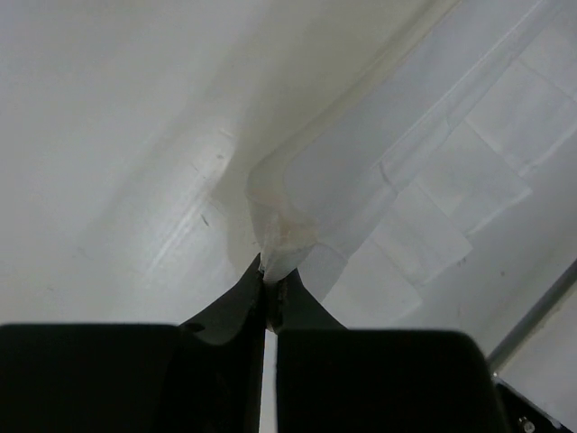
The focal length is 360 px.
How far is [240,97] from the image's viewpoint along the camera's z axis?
25.6 cm

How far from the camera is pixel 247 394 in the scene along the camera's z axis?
62 mm

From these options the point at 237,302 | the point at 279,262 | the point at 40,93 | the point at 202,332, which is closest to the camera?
the point at 202,332

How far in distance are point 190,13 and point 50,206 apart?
0.565 feet

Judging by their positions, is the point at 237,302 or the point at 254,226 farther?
the point at 254,226

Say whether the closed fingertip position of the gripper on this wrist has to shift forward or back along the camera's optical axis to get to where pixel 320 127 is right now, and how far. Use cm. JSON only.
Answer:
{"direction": "forward", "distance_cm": 11.4}

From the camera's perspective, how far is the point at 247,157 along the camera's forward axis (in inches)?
10.40

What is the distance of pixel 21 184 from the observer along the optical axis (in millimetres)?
255

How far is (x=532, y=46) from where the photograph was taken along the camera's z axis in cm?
26.2

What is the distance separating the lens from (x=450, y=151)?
276 mm

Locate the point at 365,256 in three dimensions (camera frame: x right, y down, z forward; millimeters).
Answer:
(62, 30, 287)

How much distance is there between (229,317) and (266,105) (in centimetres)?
20.5

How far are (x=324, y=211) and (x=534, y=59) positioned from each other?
19.5 cm

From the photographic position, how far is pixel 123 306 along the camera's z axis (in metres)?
0.279

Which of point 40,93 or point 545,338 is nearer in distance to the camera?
point 40,93

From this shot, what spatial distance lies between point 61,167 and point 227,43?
5.87 inches

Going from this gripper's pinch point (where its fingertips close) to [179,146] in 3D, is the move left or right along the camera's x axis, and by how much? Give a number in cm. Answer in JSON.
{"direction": "left", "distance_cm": 7.4}

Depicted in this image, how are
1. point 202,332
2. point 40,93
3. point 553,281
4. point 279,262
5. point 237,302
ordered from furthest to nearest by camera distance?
point 553,281, point 40,93, point 279,262, point 237,302, point 202,332

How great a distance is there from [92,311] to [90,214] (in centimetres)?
7.8

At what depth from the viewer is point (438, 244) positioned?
0.953ft

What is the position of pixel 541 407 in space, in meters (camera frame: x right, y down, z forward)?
(0.232, 0.172, 0.321)

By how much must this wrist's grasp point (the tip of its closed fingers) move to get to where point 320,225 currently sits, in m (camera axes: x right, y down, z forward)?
(0.031, -0.013, 0.129)

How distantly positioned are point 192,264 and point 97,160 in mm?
103

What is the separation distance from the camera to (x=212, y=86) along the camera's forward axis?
9.95 inches

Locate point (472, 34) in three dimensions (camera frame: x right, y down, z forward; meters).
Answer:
(0.133, -0.133, 0.252)

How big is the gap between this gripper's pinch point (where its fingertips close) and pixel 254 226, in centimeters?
12.4

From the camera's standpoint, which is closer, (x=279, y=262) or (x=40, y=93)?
(x=279, y=262)
